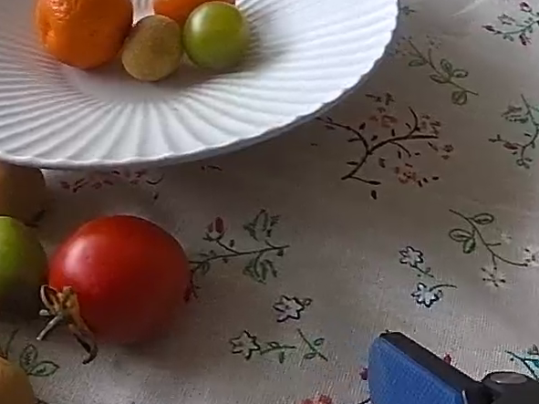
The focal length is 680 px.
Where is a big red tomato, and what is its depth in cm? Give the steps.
Location: (119, 279)
Opposite edges: (79, 226), (167, 329)
Size in the image = sqrt((167 - 79)^2 + (329 - 226)^2) = 135 px
Physical size ≈ 3.8 cm
Distance from the camera = focal length * physical size / size in the image = 680 * 3.8 / 135 = 19.1 cm
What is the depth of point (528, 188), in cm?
23.1
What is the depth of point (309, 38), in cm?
25.5
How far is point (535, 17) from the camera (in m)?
0.297
